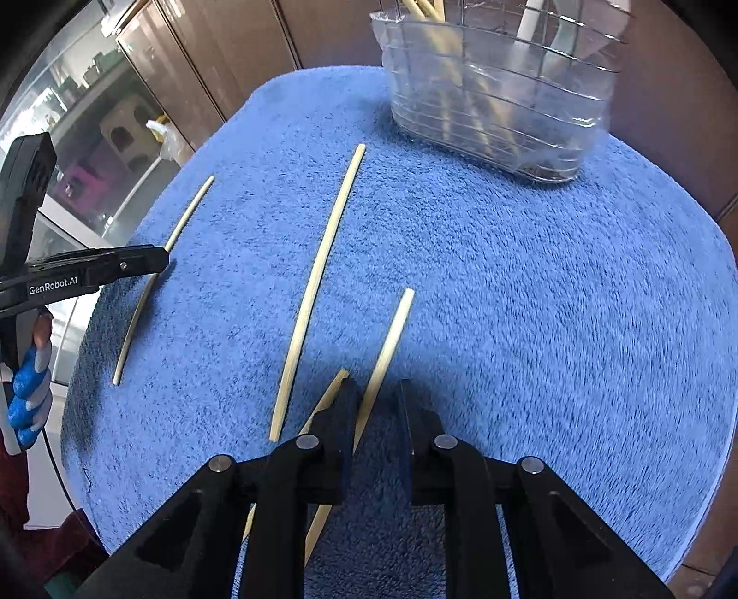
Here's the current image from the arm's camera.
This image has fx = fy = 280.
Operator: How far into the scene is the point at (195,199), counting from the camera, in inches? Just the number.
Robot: 7.4
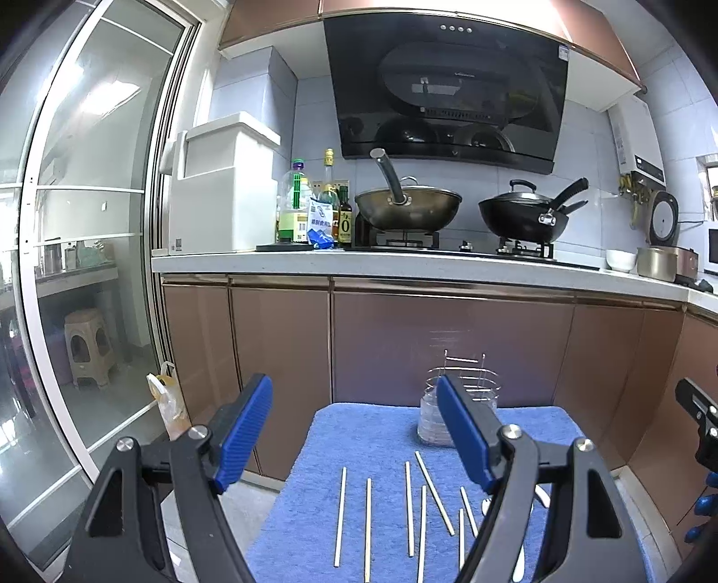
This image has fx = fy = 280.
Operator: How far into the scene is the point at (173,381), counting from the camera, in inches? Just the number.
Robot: 30.4
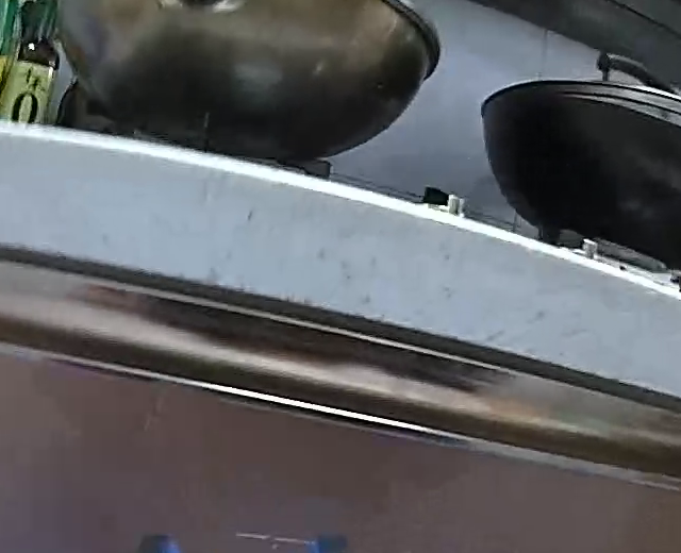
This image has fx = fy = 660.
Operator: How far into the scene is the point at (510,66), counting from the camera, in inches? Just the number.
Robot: 33.4
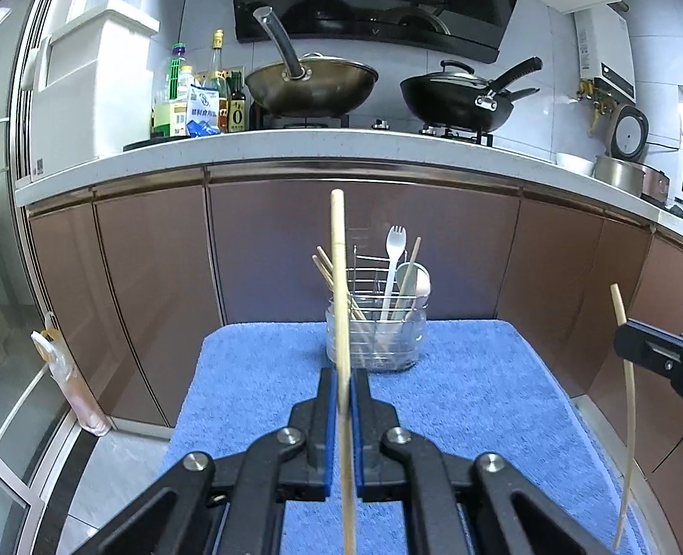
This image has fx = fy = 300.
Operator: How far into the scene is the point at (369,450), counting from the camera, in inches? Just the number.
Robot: 2.8
